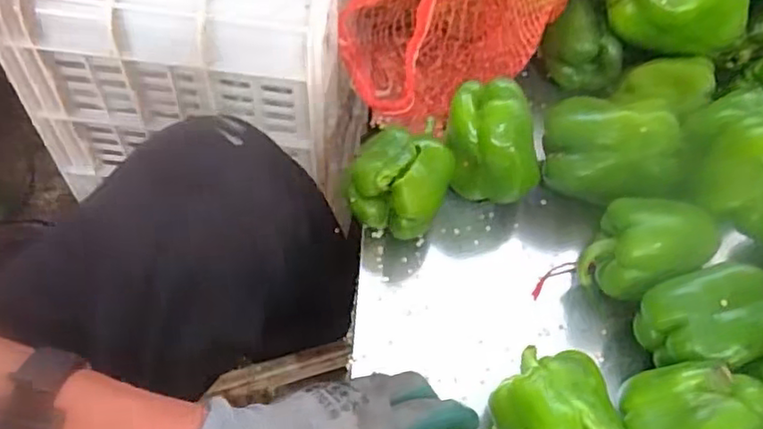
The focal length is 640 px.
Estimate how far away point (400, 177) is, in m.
0.492
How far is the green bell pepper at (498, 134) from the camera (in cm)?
53.4
